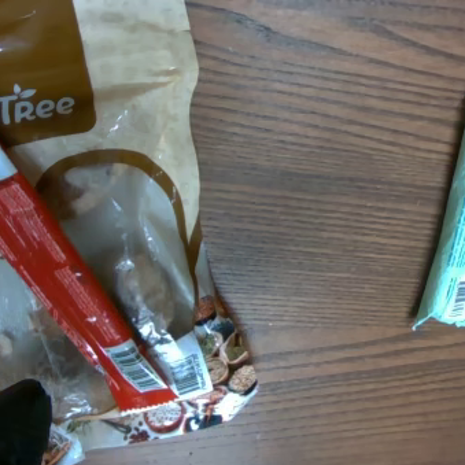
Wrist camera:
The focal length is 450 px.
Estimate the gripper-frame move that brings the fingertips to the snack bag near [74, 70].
8.1 centimeters to the left, 5.8 centimeters up, 12.0 centimeters forward
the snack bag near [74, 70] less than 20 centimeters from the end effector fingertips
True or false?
true
